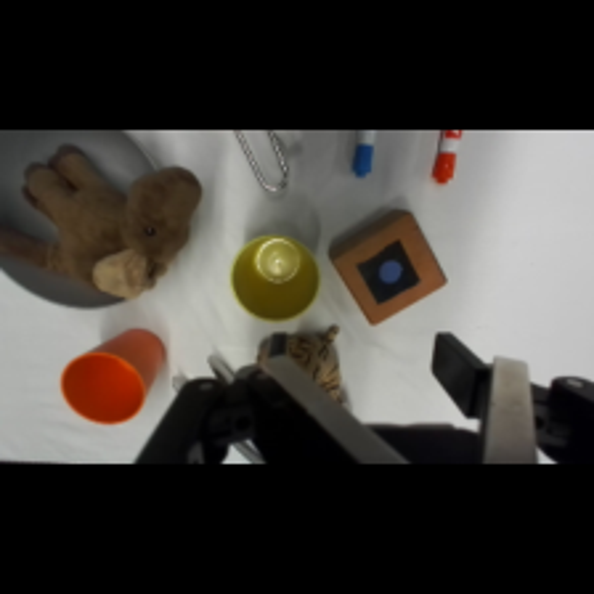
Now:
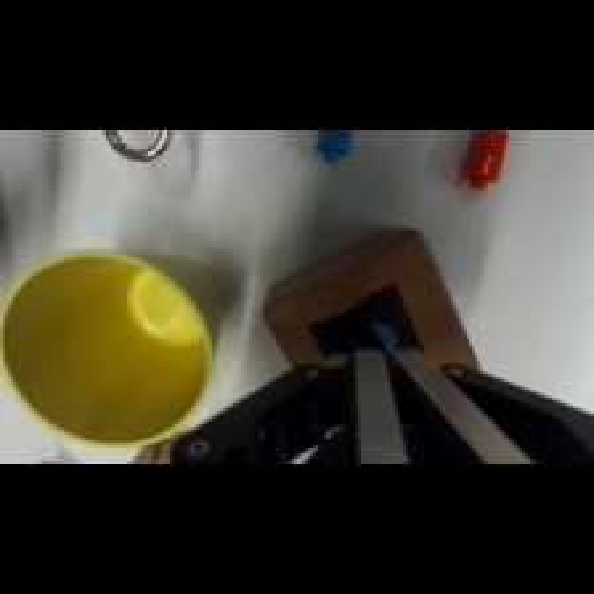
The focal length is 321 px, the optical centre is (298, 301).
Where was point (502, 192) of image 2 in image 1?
[456, 183]
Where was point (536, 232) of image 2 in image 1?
[478, 204]
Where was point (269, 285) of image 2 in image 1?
[328, 247]
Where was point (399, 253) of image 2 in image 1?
[400, 223]
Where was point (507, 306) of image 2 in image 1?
[464, 248]
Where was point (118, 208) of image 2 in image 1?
[244, 211]
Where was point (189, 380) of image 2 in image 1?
[297, 297]
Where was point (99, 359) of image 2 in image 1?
[251, 290]
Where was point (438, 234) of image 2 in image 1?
[422, 210]
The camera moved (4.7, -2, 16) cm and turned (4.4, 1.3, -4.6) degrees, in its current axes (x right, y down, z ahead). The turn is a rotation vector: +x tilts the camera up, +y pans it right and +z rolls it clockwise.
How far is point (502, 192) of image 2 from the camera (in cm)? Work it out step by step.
Match in image 1: (456, 183)
Lens distortion: small
Without the rotation = (456, 183) rotated by (-4.4, -1.3, 4.6) degrees = (451, 224)
Disparity in x = 451 - 502 = -51 px
Pixels from centre = 451 - 298 = 153 px
Depth = (focal length * move right - pixels from centre * move ahead) / disparity = (321 * 4.7 - 153 * 16) / (-51) = (1508.7 - 2448) / (-51) = -939.3 / (-51) = 18.4 cm
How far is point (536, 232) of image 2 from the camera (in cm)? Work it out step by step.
Match in image 1: (478, 204)
Lens distortion: small
Without the rotation = (478, 204) rotated by (-4.4, -1.3, 4.6) degrees = (471, 245)
Disparity in x = 471 - 536 = -65 px
Pixels from centre = 471 - 298 = 173 px
Depth = (focal length * move right - pixels from centre * move ahead) / disparity = (321 * 4.7 - 173 * 16) / (-65) = (1508.7 - 2768) / (-65) = -1259.3 / (-65) = 19.4 cm
